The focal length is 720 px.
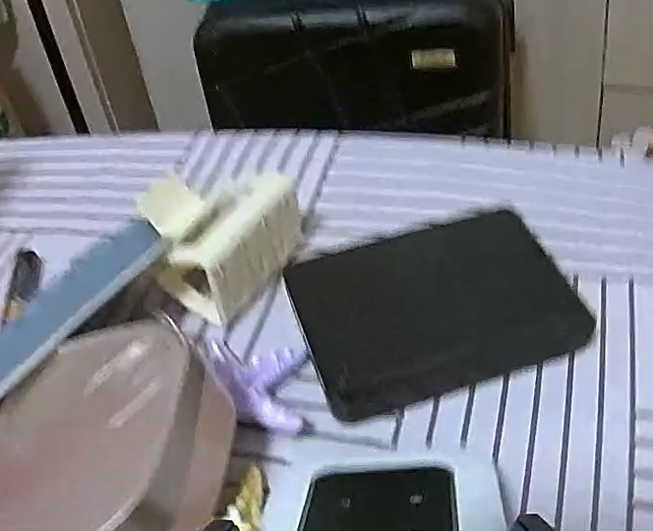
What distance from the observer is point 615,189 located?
29.1 cm

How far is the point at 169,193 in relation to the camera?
0.904ft

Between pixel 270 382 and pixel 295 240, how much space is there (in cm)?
6.7

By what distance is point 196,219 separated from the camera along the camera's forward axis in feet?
0.89

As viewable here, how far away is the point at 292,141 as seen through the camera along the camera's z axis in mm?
343

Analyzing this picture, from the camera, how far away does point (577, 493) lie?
0.632 ft

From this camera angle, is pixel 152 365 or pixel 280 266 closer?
pixel 152 365

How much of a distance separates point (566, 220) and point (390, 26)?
0.56 m

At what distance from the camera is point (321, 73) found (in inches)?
32.50

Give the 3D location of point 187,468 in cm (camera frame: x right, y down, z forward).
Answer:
(-3.5, 4.9, 17.4)

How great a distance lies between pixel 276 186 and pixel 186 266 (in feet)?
0.15

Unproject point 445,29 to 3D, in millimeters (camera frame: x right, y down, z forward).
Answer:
(127, -261, 771)

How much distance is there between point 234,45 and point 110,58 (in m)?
0.60

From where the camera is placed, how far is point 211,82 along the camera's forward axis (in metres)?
0.86

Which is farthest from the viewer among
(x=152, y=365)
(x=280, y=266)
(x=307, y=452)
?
(x=280, y=266)

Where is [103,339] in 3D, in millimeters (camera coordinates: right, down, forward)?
(-67, 21, 213)

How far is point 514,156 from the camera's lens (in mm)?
313

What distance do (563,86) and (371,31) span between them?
1.229 feet

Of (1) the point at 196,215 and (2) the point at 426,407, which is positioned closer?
(2) the point at 426,407

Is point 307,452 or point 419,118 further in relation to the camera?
point 419,118

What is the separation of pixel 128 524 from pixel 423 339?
105mm

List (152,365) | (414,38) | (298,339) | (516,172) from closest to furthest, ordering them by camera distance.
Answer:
(152,365), (298,339), (516,172), (414,38)

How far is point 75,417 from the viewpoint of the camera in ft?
0.63
